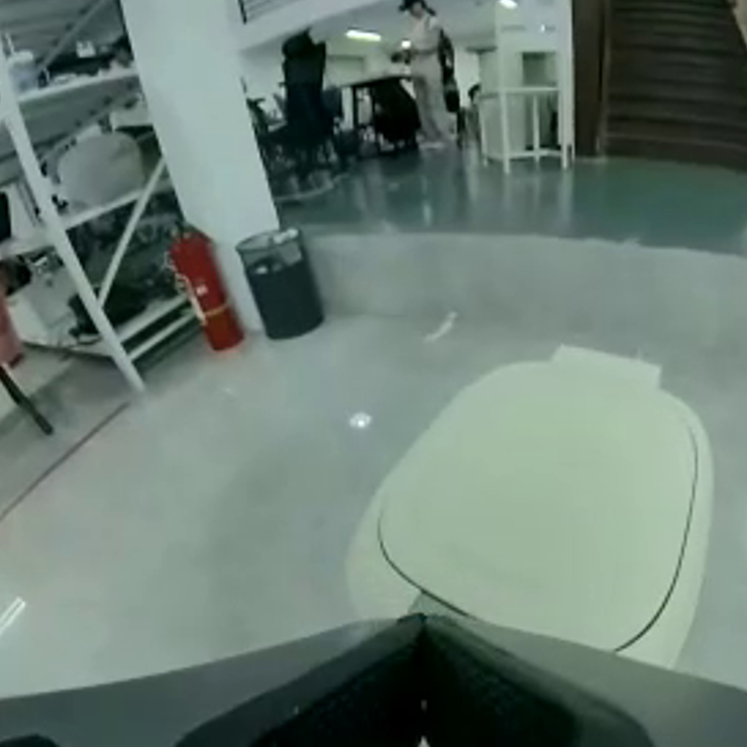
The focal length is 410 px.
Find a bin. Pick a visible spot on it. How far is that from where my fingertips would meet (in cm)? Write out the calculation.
Where the fingertips would meet: pixel (403, 616), depth ≈ 10.7 cm
Bin: pixel (554, 499), depth ≈ 25.5 cm
Forward = object depth - fingertip depth = 25.5 - 10.7 = 14.8 cm
Right of the fingertips ≈ 8.7 cm
Down from the fingertips ≈ -0.4 cm
Distance = √(forward² + right² + down²) = √(14.8² + 8.7² + (-0.4)²) = 17.2 cm
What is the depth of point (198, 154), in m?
1.07
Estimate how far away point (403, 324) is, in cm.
132.9
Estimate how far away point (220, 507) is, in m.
0.81
